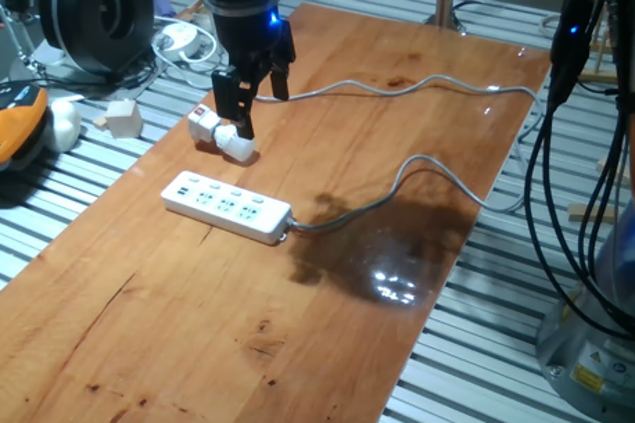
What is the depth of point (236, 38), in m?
0.72
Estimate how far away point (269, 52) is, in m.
0.78
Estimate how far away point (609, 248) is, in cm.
69.5
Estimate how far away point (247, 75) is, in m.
0.76
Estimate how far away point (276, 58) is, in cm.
79.5
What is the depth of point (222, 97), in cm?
74.8
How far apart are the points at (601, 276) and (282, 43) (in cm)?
48.2
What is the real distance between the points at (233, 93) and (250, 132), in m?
0.07
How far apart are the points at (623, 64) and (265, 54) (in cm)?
42.5
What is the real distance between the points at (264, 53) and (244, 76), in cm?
4.4
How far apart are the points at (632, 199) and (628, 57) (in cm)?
11.4
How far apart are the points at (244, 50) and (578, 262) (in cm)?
45.6
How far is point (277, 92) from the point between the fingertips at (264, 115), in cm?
4.3
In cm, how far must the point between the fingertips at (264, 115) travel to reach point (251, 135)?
4.9
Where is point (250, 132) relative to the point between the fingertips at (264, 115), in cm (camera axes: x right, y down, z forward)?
-1.2, 2.9, -4.0
